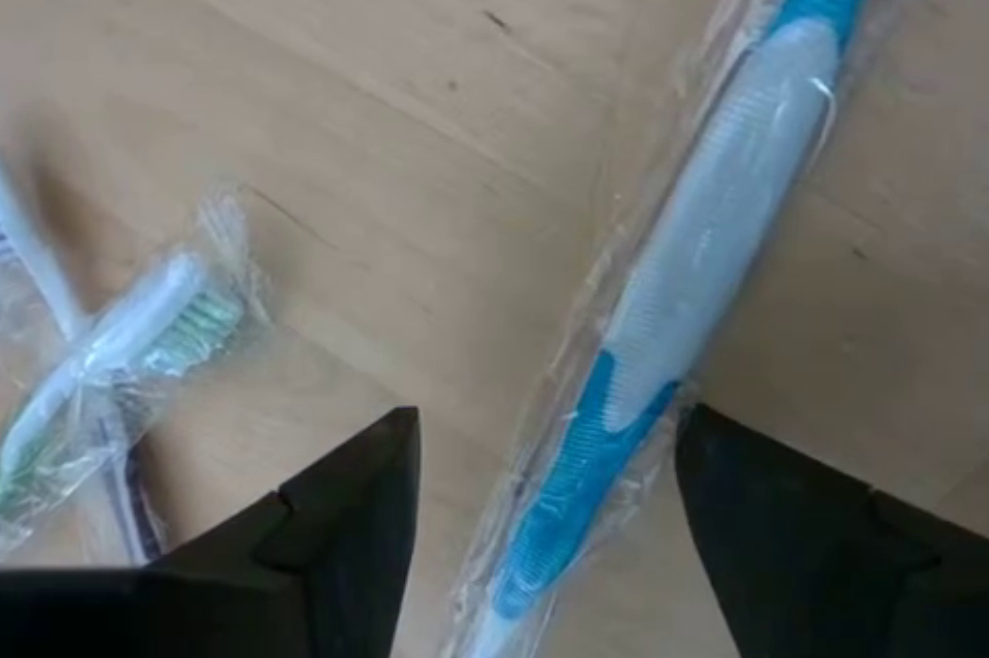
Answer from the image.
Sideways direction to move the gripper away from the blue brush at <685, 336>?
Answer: Left
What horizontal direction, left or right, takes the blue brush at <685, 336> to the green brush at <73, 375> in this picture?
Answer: Left
